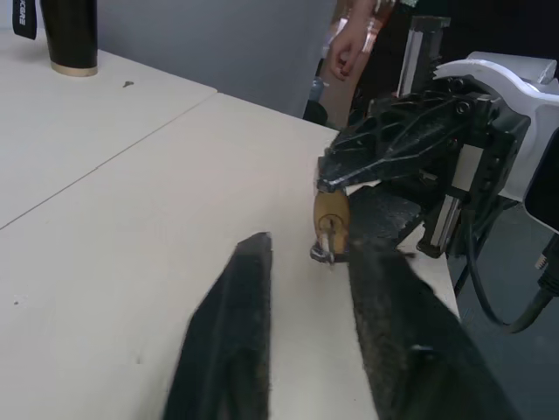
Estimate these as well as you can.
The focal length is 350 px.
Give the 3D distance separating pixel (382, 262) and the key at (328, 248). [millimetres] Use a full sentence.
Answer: The actual distance between pixel (382, 262) and the key at (328, 248) is close to 30 mm.
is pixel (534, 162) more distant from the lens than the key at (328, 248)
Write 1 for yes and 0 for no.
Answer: 1
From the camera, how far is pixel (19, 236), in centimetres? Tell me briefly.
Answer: Pixel (19, 236) is at a depth of 26.5 cm.
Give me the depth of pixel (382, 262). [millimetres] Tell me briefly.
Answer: In camera coordinates, pixel (382, 262) has a depth of 82 mm.
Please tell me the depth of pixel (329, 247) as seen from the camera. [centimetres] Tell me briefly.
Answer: Pixel (329, 247) is at a depth of 11.0 cm.
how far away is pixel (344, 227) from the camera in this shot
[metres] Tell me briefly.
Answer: The depth of pixel (344, 227) is 0.108 m.
